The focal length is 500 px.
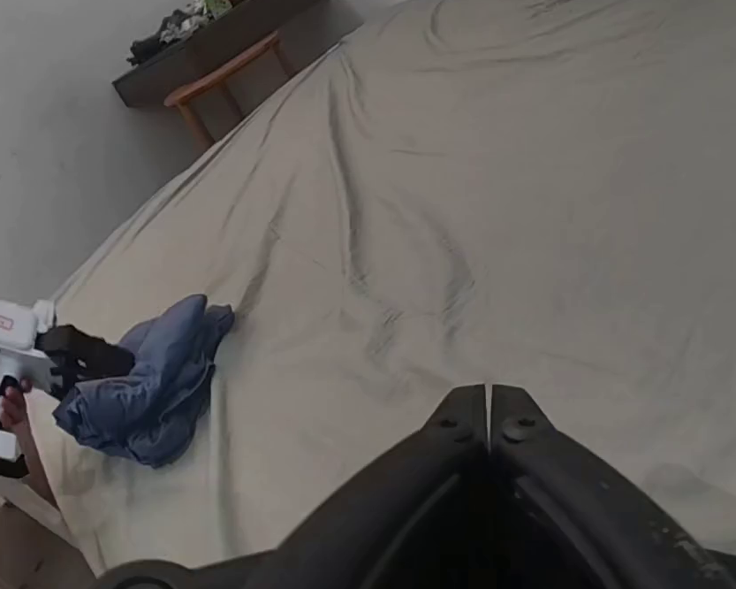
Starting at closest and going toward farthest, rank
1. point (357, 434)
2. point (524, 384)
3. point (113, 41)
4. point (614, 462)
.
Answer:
point (614, 462)
point (524, 384)
point (357, 434)
point (113, 41)

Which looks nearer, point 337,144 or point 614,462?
point 614,462

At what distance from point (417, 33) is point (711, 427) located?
110.3cm

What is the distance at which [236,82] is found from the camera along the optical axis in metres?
1.747

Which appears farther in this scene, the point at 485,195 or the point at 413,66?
the point at 413,66

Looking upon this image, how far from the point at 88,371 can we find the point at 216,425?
0.173m

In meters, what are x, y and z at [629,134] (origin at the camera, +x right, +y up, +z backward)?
(0.266, 0.158, -0.444)

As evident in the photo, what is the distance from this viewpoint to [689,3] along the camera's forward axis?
1.869ft

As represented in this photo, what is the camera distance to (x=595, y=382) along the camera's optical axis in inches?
11.96

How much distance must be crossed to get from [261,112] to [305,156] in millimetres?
459

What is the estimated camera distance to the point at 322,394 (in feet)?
1.408

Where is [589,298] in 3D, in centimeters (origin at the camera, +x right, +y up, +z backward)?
(16.3, -0.7, -35.0)

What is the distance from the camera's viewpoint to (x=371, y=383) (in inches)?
16.08

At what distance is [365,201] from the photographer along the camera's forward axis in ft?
2.020

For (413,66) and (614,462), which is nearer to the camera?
(614,462)

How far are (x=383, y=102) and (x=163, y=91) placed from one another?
123.4 centimetres

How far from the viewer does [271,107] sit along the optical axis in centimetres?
117.0

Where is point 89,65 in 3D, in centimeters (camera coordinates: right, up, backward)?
(-131.5, 90.9, -192.4)

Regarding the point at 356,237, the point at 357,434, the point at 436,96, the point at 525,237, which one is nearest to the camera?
the point at 357,434

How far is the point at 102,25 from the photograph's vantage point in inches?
74.91

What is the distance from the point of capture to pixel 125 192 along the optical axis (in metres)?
2.187

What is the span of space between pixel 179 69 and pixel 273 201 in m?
1.053

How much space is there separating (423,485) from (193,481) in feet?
1.381
